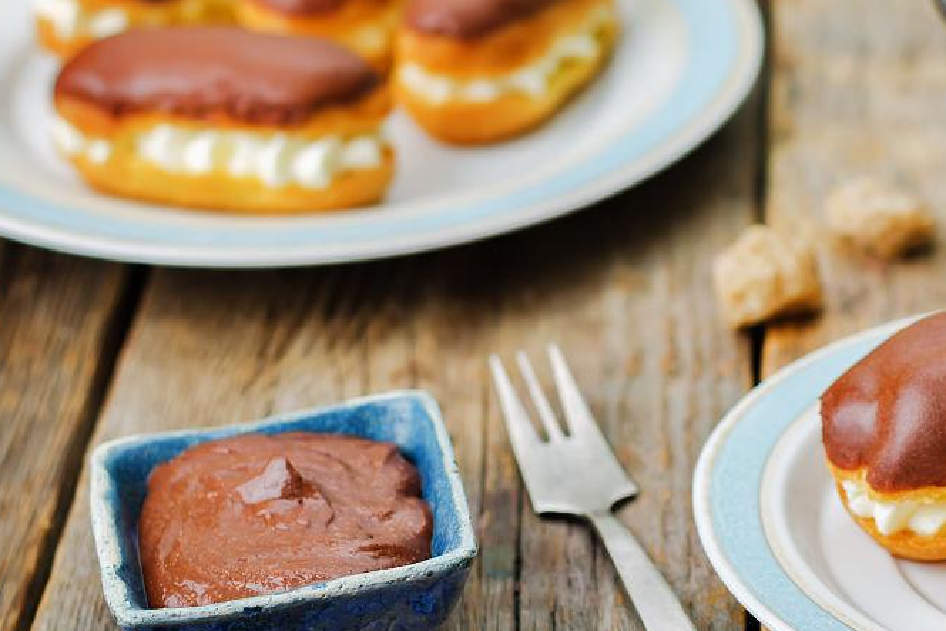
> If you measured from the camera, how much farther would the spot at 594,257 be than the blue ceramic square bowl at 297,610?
roughly 17.6 cm
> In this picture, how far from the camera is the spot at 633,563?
roughly 56.4 cm
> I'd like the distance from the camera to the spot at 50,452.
roughly 61.7 cm
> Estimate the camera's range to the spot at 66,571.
roughly 57.9 cm
